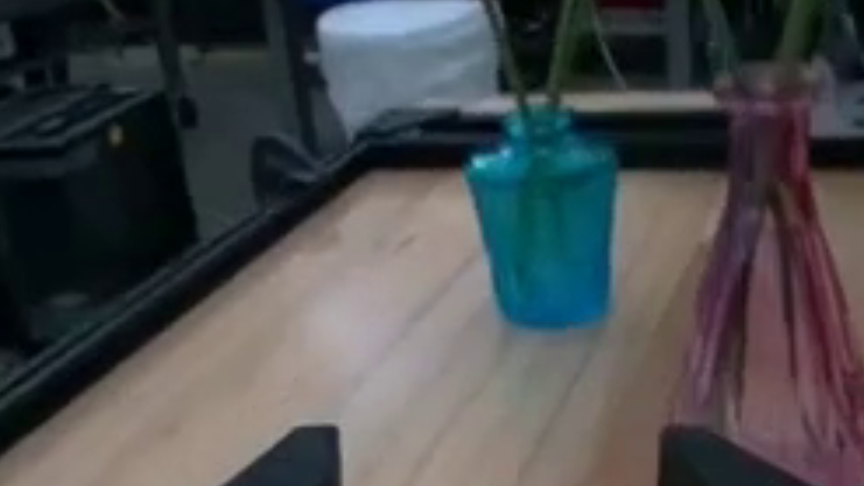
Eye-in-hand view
Of the blue vase at pixel (x=540, y=180) and the pink vase at pixel (x=774, y=389), the one nearer the lens is the pink vase.
Lengthwise, the blue vase at pixel (x=540, y=180) comes in at around 10 cm.
Width-wise, the blue vase at pixel (x=540, y=180) comes in at 6 cm.
